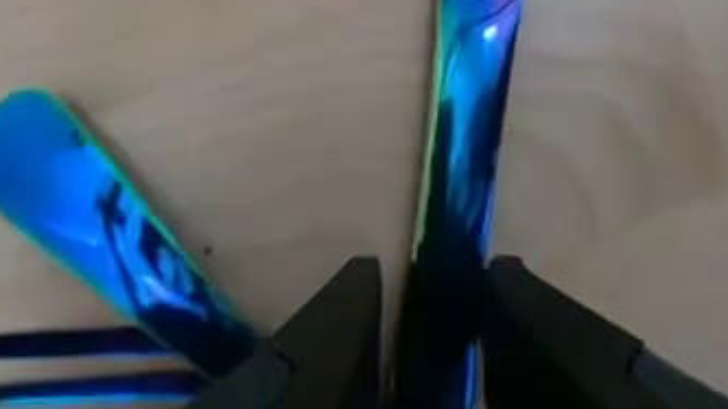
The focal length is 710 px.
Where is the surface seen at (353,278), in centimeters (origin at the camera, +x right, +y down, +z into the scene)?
(-0.1, 1.0, 9.5)

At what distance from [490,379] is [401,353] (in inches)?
0.60

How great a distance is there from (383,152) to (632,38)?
44mm

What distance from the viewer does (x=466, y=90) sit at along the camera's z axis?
0.104m

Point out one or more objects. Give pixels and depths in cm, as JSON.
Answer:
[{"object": "fork", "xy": [99, 230], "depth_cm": 9.9}, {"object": "blue knife", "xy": [466, 90], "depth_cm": 10.4}]

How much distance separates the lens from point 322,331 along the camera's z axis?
7.8cm

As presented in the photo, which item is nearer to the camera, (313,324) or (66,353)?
(313,324)

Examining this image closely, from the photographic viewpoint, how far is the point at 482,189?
0.346ft

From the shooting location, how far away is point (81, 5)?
0.351ft

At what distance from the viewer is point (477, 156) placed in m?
0.105

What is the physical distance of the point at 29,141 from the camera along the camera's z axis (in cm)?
9.8

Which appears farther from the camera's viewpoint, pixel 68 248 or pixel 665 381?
pixel 68 248

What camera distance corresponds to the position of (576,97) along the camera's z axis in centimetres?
11.2

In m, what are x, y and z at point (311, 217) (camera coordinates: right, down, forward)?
(-0.008, 0.002, 0.111)

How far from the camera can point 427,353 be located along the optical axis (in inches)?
4.23

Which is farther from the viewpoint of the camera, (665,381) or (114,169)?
(114,169)

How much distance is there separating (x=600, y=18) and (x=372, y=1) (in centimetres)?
3.6

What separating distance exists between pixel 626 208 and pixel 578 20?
3.1 centimetres
